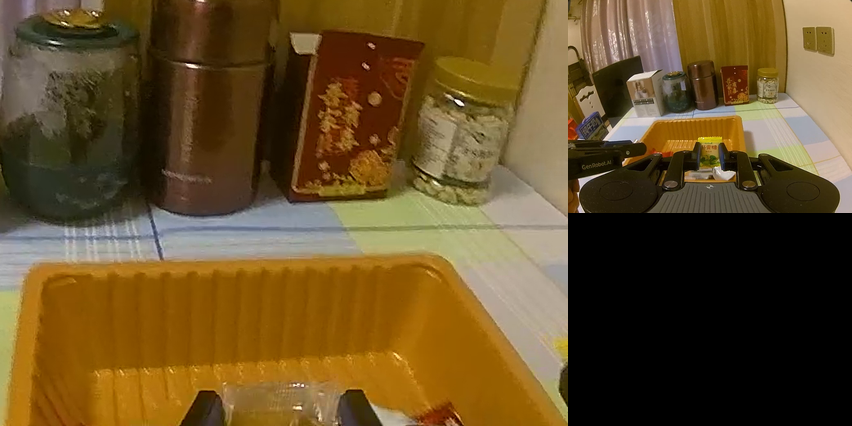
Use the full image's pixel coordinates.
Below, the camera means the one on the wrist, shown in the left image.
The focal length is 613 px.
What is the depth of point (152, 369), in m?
0.371
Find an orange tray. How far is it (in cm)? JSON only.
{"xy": [218, 304], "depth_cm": 37.0}
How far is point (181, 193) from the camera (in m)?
0.526
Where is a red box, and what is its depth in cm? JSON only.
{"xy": [349, 116], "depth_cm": 54.6}
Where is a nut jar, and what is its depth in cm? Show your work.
Pixel: (463, 132)
Endpoints: (417, 118), (503, 145)
Span in the image = sqrt((503 - 417)^2 + (145 - 118)^2) = 90 px
Real span ≈ 9.5 cm
Distance = focal length * real span / span in the image = 613 * 9.5 / 90 = 64.7 cm
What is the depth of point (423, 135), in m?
0.625
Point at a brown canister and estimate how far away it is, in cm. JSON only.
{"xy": [210, 100], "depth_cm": 49.1}
